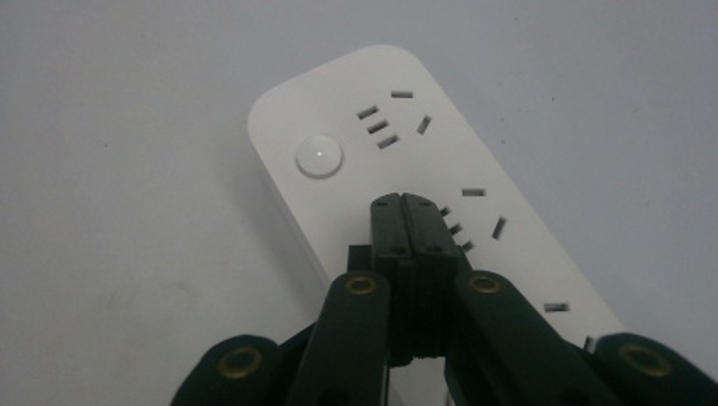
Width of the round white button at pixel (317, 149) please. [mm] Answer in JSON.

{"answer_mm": 14}

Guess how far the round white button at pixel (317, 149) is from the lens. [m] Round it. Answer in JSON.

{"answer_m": 0.12}

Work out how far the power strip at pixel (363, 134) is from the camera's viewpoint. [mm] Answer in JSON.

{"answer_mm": 122}

